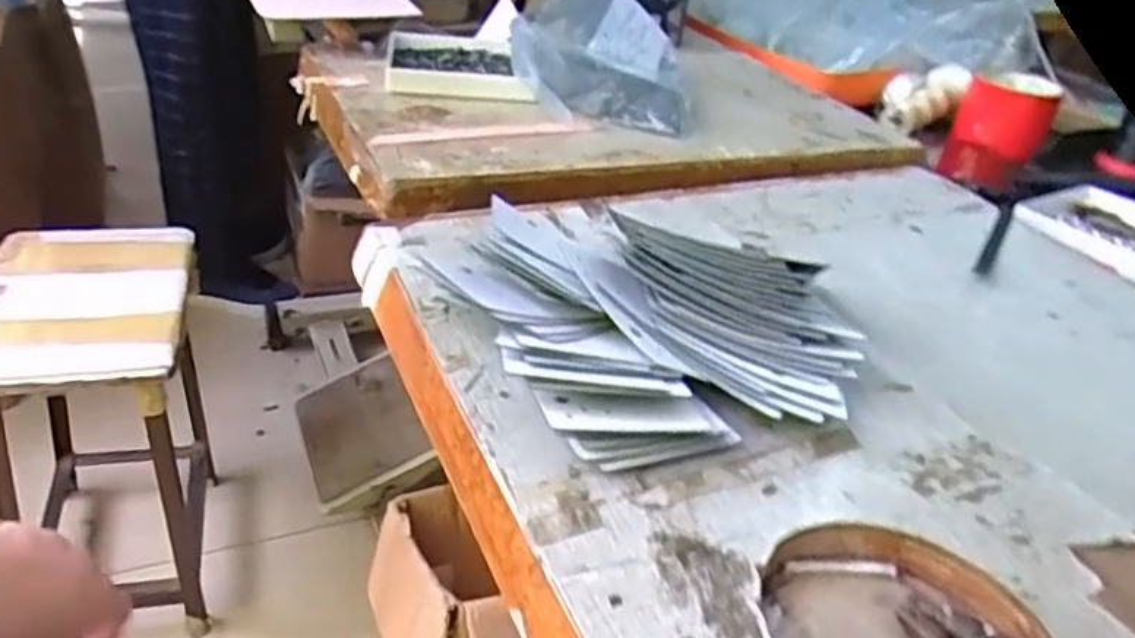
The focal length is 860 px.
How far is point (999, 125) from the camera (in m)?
0.886
